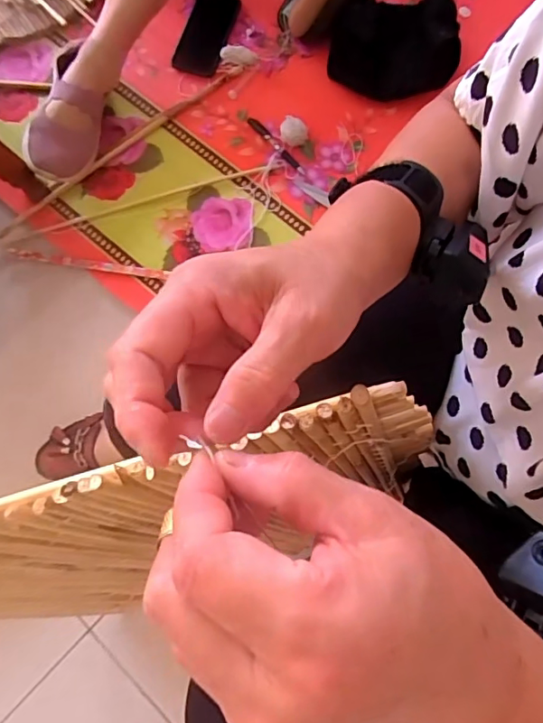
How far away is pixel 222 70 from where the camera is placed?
2.816ft

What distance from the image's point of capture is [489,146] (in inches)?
11.50

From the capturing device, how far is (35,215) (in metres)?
0.863

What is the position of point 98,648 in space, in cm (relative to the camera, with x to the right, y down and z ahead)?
(-23.4, 39.7, 80.0)

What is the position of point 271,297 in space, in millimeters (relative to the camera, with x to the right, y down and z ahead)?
(1, -26, 205)

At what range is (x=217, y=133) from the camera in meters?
0.855

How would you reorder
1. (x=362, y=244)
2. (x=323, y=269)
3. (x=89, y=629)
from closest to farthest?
(x=323, y=269)
(x=362, y=244)
(x=89, y=629)

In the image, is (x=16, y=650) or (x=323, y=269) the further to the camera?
(x=16, y=650)

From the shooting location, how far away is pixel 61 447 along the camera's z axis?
0.782m

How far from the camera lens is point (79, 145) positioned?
32.31 inches

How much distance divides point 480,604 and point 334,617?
6.0 centimetres

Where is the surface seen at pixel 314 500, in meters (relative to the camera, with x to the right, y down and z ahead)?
(0.015, 0.043, 0.169)

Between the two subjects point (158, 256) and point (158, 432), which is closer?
point (158, 432)

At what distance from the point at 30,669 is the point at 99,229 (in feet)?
2.127

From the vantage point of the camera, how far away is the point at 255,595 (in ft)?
0.455

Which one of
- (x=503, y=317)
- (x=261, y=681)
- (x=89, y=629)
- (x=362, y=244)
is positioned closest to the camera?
(x=261, y=681)

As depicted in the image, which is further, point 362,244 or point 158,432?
point 362,244

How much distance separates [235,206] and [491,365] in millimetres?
578

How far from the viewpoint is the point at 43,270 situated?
2.837 feet

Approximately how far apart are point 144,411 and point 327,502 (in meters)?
0.067

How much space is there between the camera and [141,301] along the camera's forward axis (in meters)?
0.835

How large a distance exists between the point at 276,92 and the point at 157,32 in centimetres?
22.7

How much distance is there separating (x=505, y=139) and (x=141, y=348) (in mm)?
241
